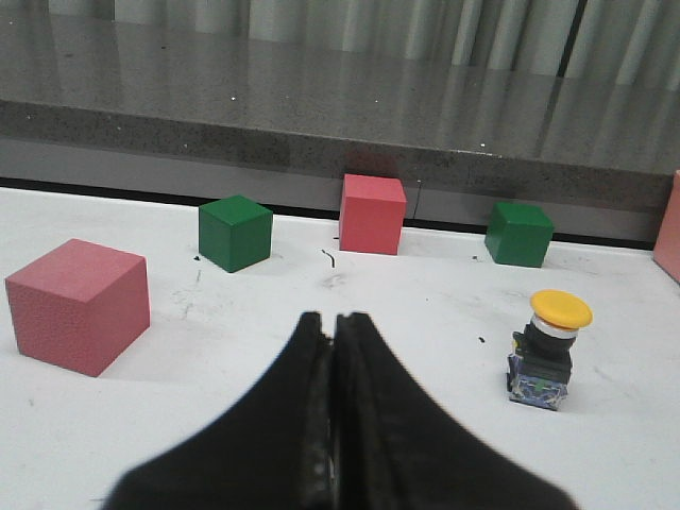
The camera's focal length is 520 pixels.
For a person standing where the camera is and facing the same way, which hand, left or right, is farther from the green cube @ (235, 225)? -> right
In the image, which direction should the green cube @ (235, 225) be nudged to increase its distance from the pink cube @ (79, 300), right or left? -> right
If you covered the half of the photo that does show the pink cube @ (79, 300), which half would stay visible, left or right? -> right
